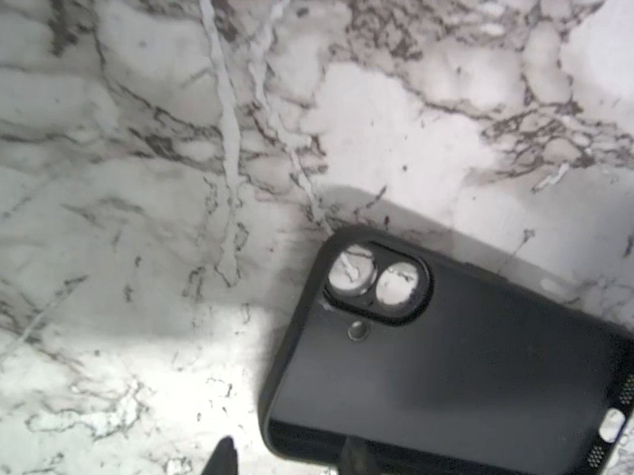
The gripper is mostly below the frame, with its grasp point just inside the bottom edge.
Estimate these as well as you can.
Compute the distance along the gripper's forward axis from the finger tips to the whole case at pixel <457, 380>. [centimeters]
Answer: 4.6 centimeters
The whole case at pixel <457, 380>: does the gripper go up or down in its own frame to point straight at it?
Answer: Down
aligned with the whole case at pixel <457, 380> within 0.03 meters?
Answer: No
